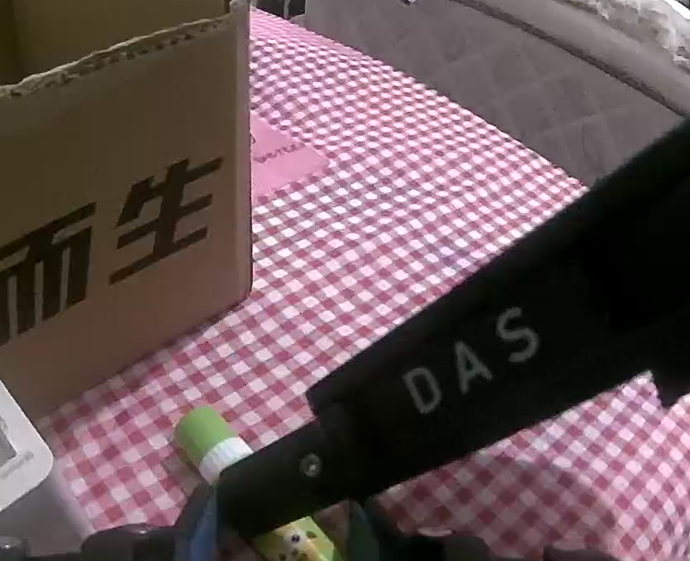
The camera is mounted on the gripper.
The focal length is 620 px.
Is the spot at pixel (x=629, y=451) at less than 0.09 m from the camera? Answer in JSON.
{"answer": false}
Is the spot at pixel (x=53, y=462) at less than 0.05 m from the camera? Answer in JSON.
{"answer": false}
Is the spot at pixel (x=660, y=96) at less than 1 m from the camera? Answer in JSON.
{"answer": true}
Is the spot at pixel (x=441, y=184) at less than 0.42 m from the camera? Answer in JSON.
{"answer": true}
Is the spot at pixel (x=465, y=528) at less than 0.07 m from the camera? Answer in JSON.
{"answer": false}
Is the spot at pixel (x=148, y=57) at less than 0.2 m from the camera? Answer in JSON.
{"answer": true}
